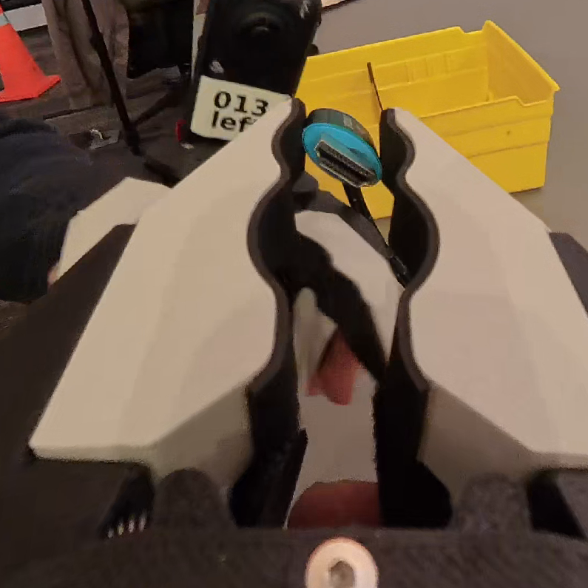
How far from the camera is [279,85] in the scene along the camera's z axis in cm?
24.7

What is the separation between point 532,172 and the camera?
51.2 centimetres

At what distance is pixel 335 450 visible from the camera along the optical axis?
0.388m

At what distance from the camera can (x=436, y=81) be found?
64.3 cm

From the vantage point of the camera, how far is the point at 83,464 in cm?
6.9
